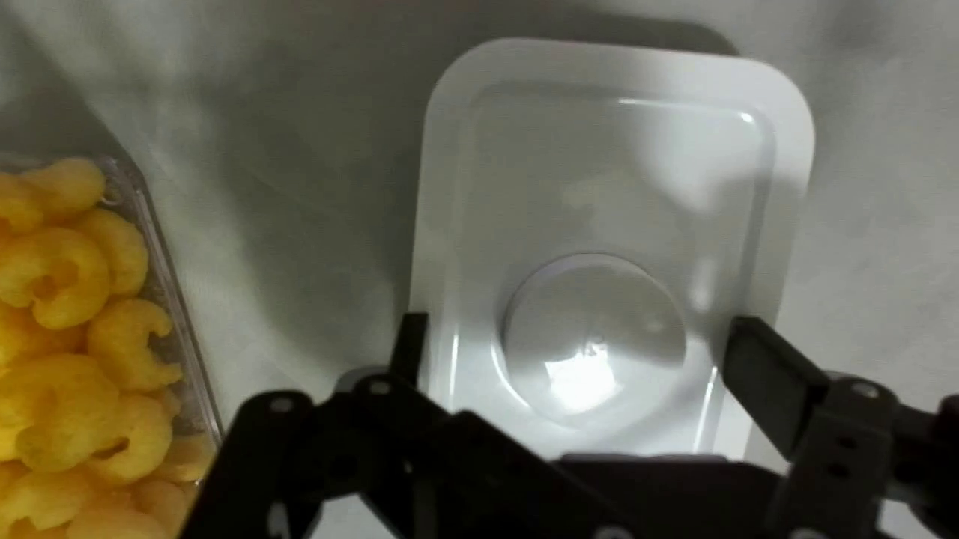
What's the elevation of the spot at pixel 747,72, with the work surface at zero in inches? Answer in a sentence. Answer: It's 1.1 inches up.
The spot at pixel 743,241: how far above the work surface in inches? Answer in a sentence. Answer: Its height is 0.9 inches.
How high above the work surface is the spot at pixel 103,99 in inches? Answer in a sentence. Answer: Its height is 0.0 inches.
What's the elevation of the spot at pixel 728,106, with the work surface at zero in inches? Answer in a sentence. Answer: It's 0.9 inches up.
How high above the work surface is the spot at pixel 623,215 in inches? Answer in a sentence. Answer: It's 0.8 inches up.
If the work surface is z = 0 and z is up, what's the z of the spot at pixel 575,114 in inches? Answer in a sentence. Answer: Its height is 0.9 inches.
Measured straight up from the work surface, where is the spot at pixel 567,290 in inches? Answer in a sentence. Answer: Its height is 1.1 inches.
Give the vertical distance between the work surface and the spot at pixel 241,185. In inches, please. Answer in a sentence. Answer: It's 0.0 inches up.
